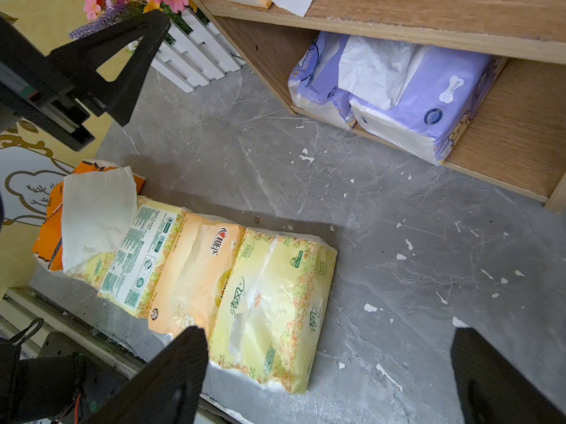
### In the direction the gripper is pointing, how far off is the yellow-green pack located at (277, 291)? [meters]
0.129 m more.

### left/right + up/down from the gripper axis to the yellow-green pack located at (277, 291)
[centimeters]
It's 4.5 cm left and 11.5 cm down in the gripper's frame.

